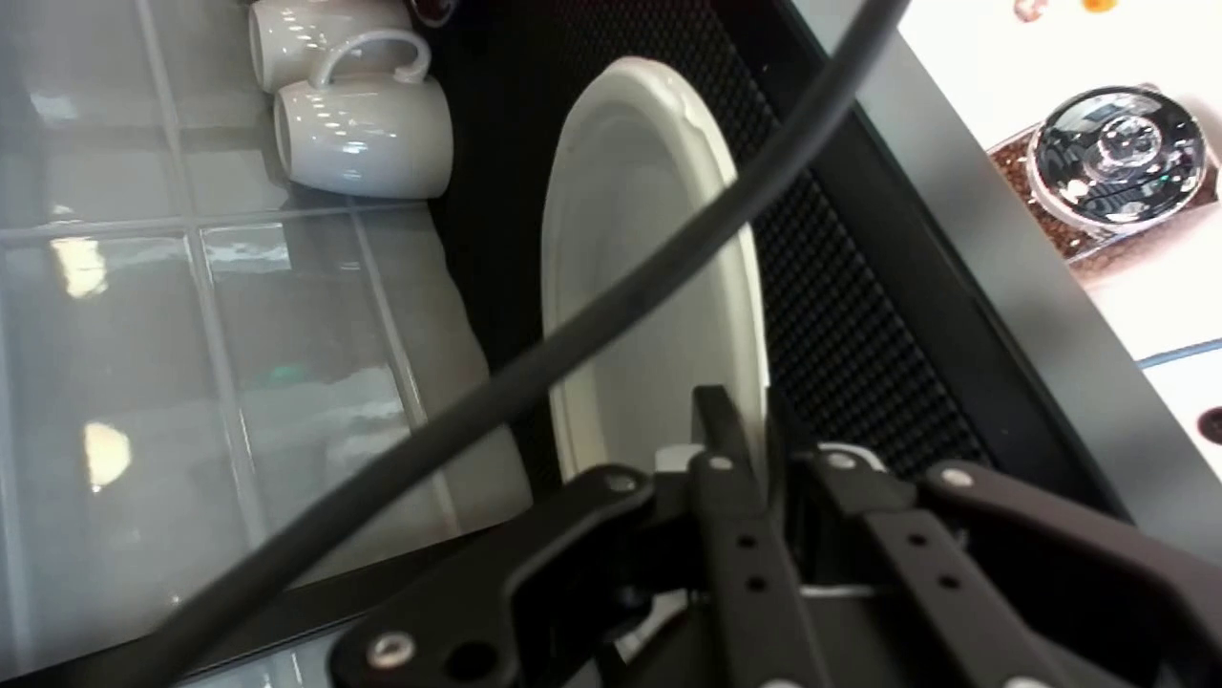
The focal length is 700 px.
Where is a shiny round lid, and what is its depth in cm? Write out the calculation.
Position in the image: (1118, 144)
Endpoints: (1106, 226), (1128, 87)
Span in pixels = sqrt((1128 - 1106)^2 + (226 - 87)^2) = 141 px
Actual span ≈ 12.4 cm
Depth = focal length * actual span / span in pixels = 700 * 12.4 / 141 = 61.6 cm
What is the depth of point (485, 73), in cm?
41.6
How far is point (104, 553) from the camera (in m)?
0.371
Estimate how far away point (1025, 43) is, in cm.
77.1
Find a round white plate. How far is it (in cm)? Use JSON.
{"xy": [642, 168], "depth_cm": 21.5}
